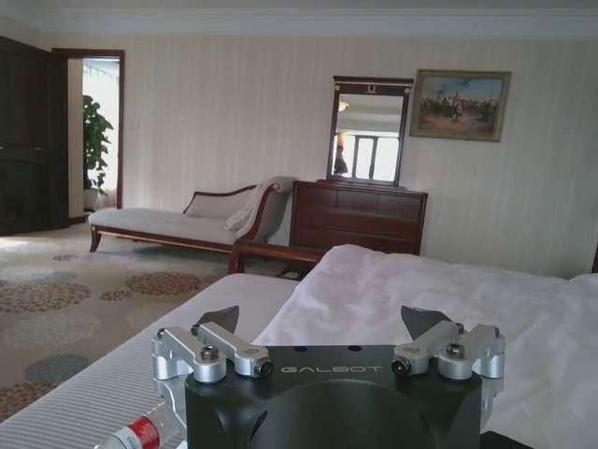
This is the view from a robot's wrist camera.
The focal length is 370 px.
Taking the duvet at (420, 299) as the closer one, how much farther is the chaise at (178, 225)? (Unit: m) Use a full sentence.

Depth-wise, the chaise at (178, 225) exceeds the duvet at (420, 299) by 2.25m.

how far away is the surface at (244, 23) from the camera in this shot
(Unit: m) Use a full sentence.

The surface at (244, 23) sits 3.68m from the camera.

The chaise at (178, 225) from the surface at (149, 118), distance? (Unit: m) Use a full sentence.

The estimated distance from the surface at (149, 118) to the chaise at (178, 225) is 1.49m.

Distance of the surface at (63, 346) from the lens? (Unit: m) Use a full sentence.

The surface at (63, 346) lies at roughly 1.82m from the camera.

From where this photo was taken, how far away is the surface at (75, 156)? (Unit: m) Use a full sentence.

The surface at (75, 156) sits 4.61m from the camera.

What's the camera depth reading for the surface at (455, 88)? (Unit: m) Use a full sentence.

The image puts the surface at (455, 88) at a depth of 3.36m.

